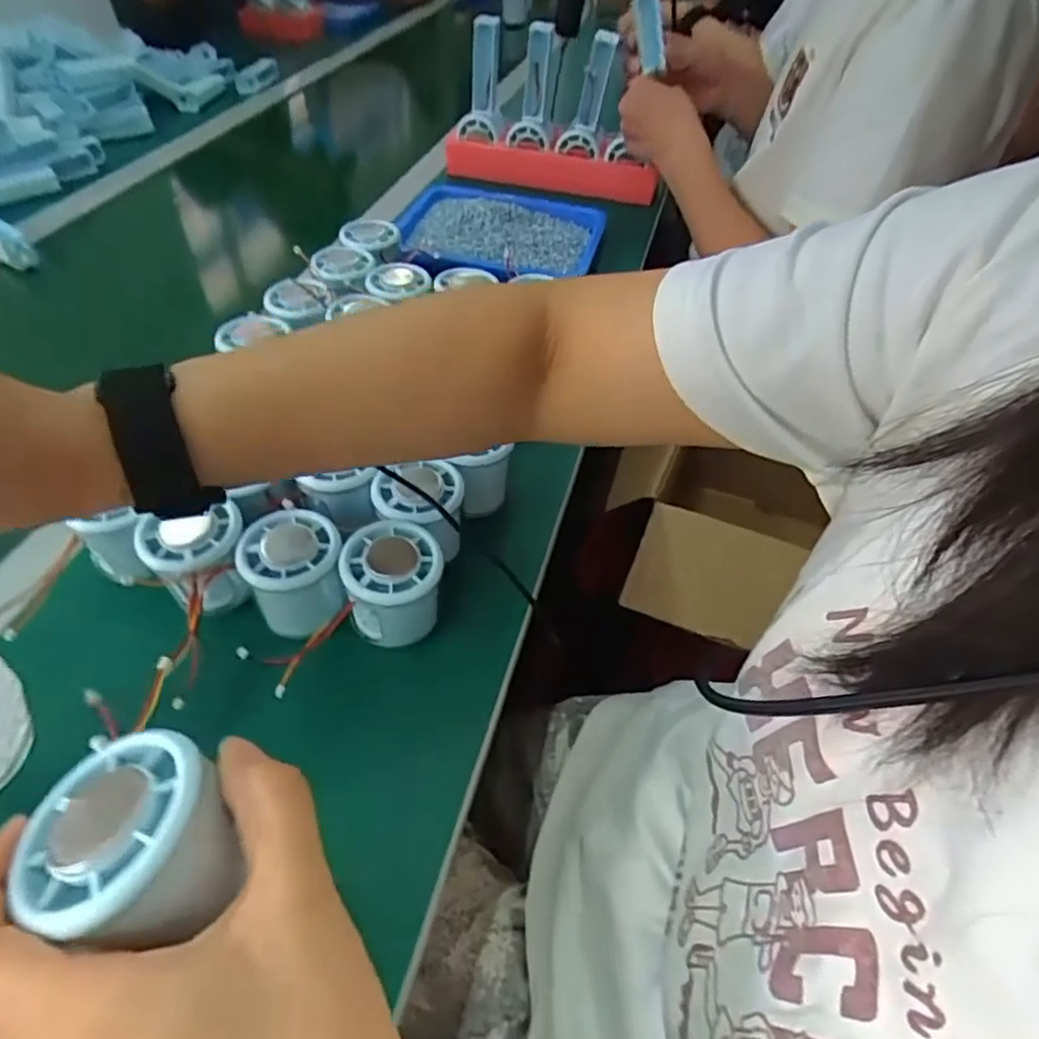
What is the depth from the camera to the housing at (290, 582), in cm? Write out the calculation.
Edges: (293, 509), (293, 639)
True size across the view ~ 7.8 cm
Size in pixels = 639 - 509 = 130 px
Focal length ~ 670 px
Distance = focal length * true size / size in pixels = 670 * 7.8 / 130 = 40.2 cm
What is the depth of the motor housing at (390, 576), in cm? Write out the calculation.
Edges: (390, 519), (390, 649)
True size across the view ~ 7.6 cm
Size in pixels = 649 - 519 = 130 px
Distance = focal length * true size / size in pixels = 670 * 7.6 / 130 = 39.2 cm
